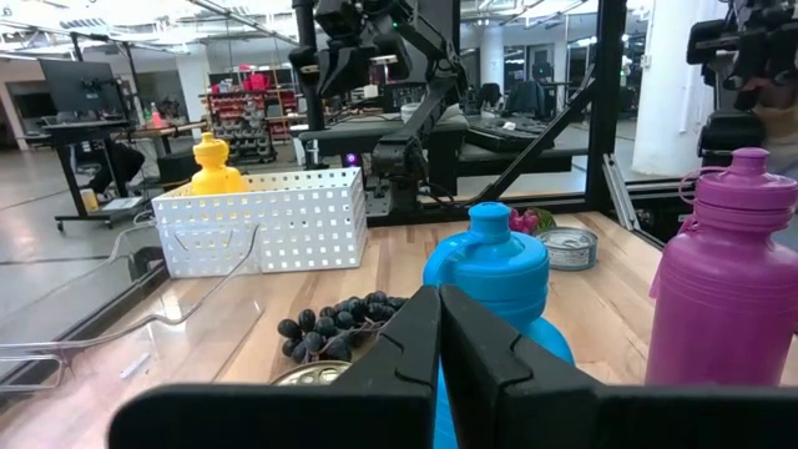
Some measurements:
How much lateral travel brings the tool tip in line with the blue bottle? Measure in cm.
2.7 right
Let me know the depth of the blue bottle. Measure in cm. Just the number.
17.5
